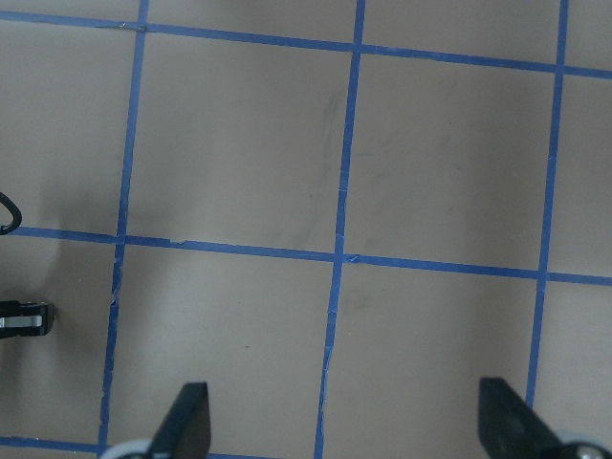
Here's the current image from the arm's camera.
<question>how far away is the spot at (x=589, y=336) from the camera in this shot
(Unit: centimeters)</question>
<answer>Looks like 50.9 centimeters.</answer>
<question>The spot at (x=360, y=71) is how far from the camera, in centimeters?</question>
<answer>It's about 49.6 centimeters away.</answer>
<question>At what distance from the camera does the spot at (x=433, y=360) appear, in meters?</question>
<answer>Depth: 0.504 meters.</answer>
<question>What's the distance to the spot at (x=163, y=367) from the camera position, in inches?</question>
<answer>The depth is 19.5 inches.</answer>
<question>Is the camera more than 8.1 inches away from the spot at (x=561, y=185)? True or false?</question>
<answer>True.</answer>
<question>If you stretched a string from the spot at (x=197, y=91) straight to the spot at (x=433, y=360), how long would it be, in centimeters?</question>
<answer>The distance is about 40.2 centimeters.</answer>
